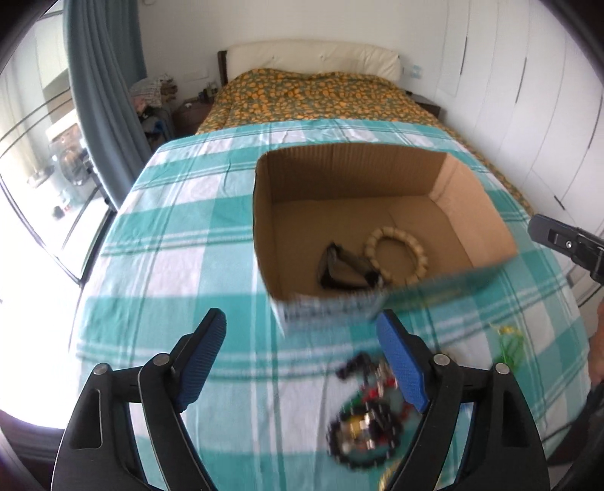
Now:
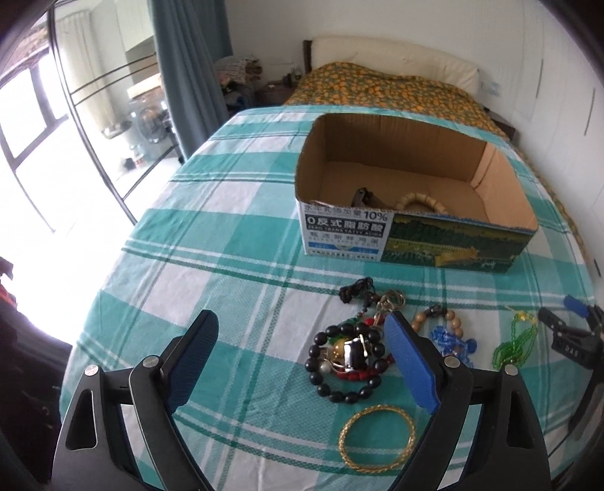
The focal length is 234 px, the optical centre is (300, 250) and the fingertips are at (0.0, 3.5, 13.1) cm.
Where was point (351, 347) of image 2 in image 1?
[366, 424]
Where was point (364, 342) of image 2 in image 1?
[377, 417]
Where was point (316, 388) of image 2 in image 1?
[345, 465]
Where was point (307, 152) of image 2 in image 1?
[258, 213]
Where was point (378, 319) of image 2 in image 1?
[382, 389]
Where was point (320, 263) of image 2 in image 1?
[303, 342]
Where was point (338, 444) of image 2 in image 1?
out of view
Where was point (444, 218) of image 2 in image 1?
[435, 285]
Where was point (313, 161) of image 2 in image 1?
[264, 222]
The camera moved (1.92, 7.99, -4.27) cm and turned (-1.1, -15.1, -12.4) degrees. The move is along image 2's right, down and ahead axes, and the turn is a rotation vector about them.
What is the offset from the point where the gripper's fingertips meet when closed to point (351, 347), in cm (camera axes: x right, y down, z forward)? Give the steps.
Same point in image 1: (366, 424)
Lens distortion: too large to triangulate
Depth by eye: about 17.9 cm
Right of the camera: about 4.3 cm
Down from the camera: about 8.1 cm
From the fingertips = (right, down, depth) - fingertips = (4.3, 8.1, 17.9) - (0.0, 3.5, 13.1) = (4.3, 4.6, 4.8) cm
Would the fingertips close on that exact spot? no
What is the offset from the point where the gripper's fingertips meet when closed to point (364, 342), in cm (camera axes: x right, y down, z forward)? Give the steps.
Same point in image 1: (377, 417)
Lens distortion: too large to triangulate
Depth by eye: about 18.4 cm
Right of the camera: about 5.6 cm
Down from the camera: about 7.9 cm
From the fingertips = (right, down, depth) - fingertips = (5.6, 7.9, 18.4) - (0.0, 3.5, 13.1) = (5.6, 4.4, 5.3) cm
Would the fingertips close on that exact spot? no
